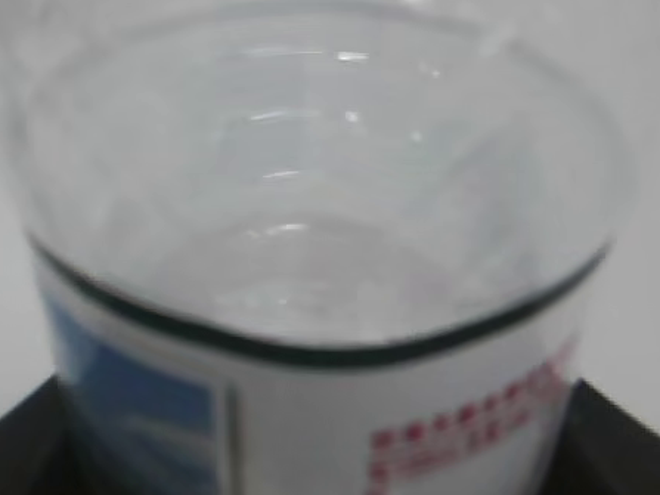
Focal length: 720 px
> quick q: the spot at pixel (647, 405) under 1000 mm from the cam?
yes
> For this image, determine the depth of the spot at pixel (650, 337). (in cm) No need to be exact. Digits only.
40
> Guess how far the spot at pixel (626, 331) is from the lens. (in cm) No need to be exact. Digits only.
41
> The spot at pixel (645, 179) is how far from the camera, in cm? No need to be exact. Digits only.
38
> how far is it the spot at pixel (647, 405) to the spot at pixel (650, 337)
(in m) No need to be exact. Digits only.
0.04
